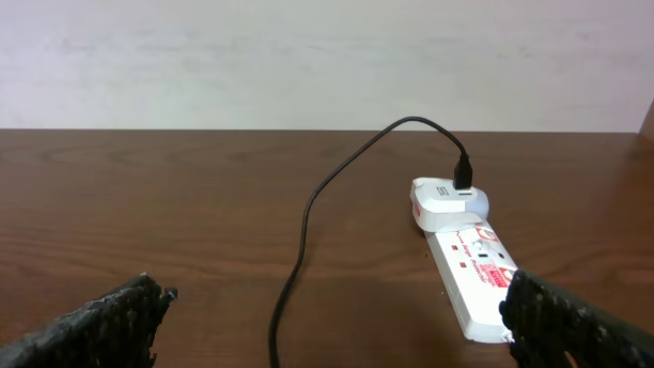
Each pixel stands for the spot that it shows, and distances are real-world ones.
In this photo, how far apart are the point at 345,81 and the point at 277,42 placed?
0.417 feet

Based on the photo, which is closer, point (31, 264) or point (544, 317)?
point (544, 317)

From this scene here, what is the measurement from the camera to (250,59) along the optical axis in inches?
22.09

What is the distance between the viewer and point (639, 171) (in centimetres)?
50.1

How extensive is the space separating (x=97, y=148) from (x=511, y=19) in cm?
69.4

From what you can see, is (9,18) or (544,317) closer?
(544,317)

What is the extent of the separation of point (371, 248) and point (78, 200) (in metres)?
0.378

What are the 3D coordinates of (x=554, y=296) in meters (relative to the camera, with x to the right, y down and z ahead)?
(0.051, 0.025, 0.078)

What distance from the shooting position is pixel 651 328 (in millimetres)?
284

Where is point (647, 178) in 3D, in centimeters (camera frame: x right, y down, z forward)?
(45.1, -0.8, 48.7)

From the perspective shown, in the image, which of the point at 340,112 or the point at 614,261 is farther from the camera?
the point at 340,112

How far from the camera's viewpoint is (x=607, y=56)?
1.819ft

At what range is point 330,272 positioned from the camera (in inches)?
13.06

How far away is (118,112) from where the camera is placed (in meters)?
0.608

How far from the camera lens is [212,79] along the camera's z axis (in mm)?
577

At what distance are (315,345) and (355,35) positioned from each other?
45.4cm

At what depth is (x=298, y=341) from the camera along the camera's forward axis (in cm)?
27.0

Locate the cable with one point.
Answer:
(302, 236)
